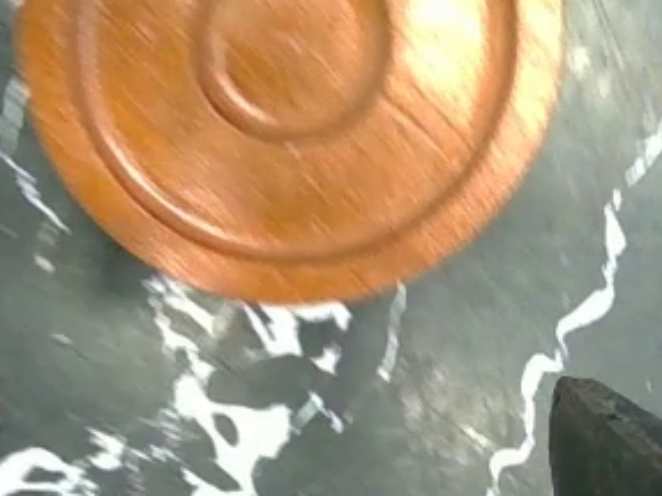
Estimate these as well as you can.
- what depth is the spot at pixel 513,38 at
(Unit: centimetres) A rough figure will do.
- 20 cm
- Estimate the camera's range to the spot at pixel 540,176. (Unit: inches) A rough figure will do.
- 9 in
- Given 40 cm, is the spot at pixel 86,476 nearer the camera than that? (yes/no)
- Yes
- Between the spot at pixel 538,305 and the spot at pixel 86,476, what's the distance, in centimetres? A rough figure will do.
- 11 cm
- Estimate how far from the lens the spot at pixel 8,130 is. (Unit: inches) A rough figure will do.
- 8 in
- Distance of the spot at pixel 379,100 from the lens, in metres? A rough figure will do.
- 0.21 m
